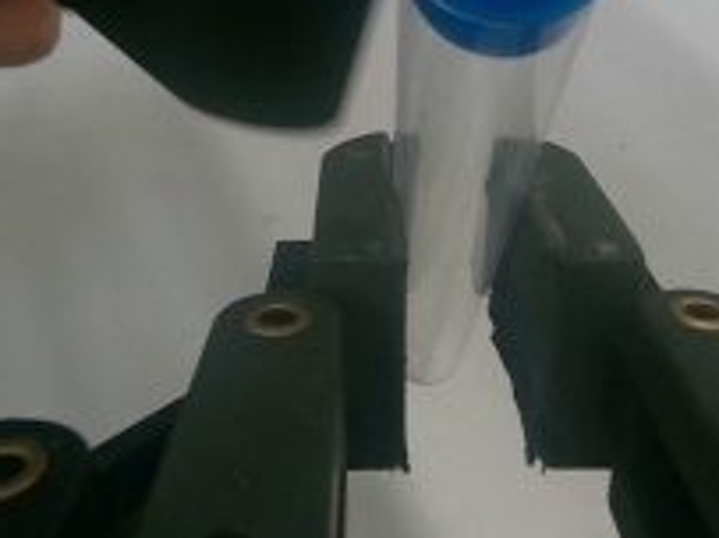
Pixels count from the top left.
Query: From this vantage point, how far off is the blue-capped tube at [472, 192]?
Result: I'd say 7.6 cm.
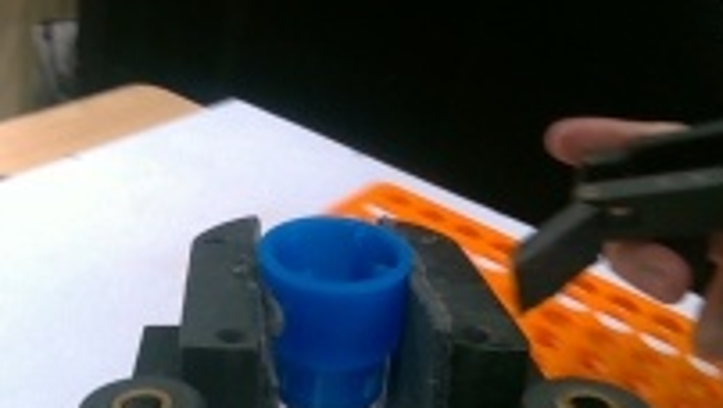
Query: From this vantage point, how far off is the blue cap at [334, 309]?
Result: I'd say 9.2 cm.
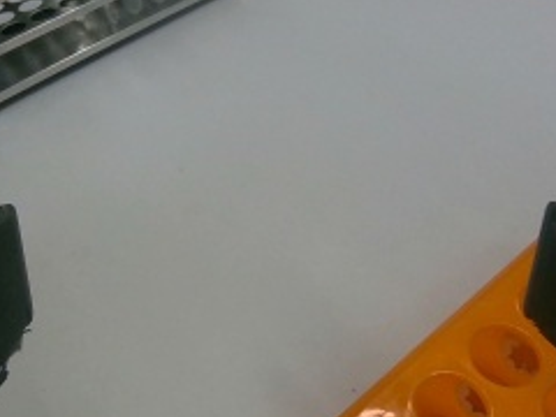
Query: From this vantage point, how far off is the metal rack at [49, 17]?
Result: I'd say 34.5 cm.
